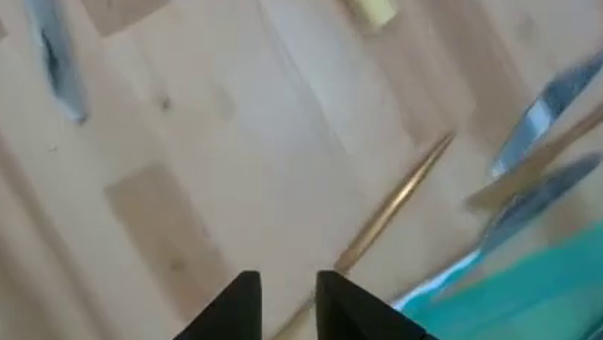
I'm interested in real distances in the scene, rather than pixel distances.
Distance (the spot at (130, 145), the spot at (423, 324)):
211 millimeters
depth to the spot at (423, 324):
306 millimeters
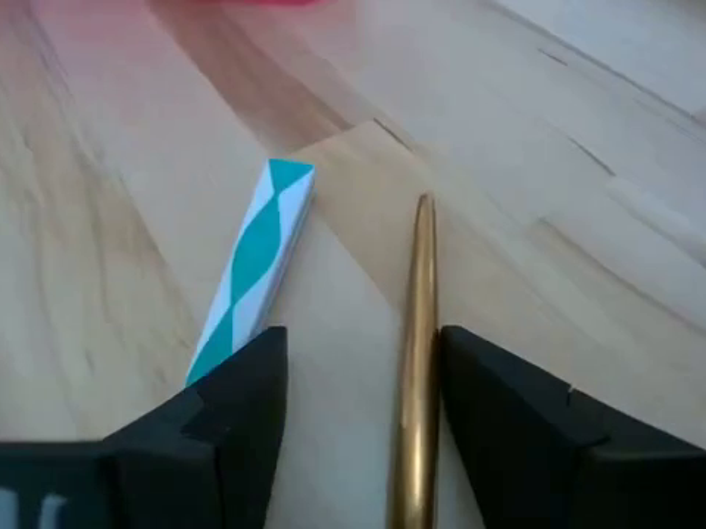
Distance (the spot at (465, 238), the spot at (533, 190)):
26 millimeters
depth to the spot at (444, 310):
109 millimeters
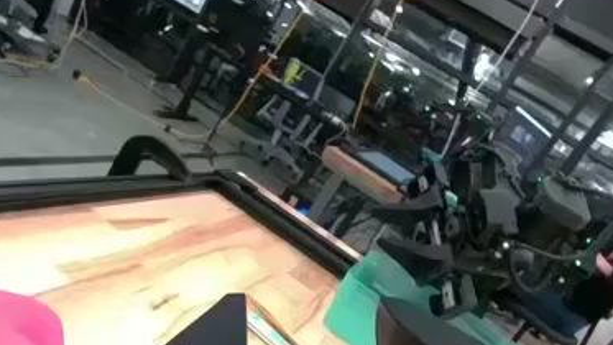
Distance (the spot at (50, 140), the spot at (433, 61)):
3149 millimeters
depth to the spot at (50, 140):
2582 millimeters
